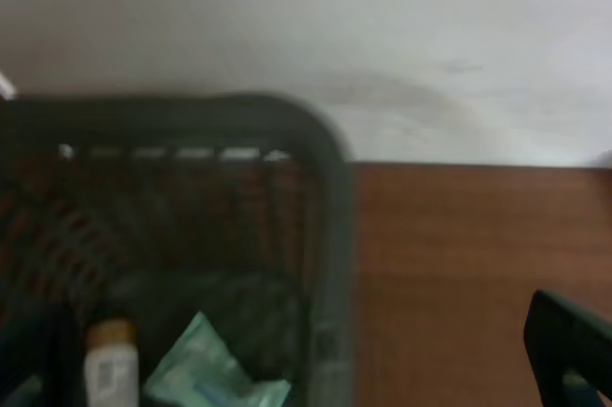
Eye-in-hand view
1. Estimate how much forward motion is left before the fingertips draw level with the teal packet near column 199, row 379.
The teal packet near column 199, row 379 lies ahead of the gripper tips, along the gripper axis, by 20.7 centimeters.
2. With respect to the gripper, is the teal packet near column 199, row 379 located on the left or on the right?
For alignment with the teal packet near column 199, row 379, the direction of travel is left.
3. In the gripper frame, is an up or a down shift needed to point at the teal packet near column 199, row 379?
In the gripper's own frame, pointing straight at the teal packet near column 199, row 379 requires the gripper to move down.
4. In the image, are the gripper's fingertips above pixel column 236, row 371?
Yes.
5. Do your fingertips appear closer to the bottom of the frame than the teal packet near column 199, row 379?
No.
